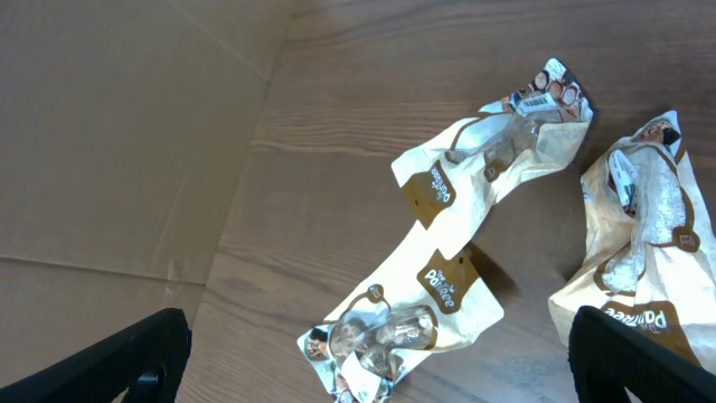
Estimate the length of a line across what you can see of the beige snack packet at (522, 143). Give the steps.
Real size ≈ 20.8 cm
Edges: (415, 212), (588, 102)
Size in the image = √((588 - 415)² + (212 - 102)²) = 205 px
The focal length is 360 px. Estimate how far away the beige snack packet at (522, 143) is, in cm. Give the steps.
Depth = focal length × real size / size in the image = 360 × 20.8 / 205 = 36.5 cm
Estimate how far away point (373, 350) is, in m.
0.392
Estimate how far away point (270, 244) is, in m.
0.561
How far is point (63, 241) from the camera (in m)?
0.447
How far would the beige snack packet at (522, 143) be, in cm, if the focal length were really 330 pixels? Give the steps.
Depth = focal length × real size / size in the image = 330 × 20.8 / 205 = 33.5 cm
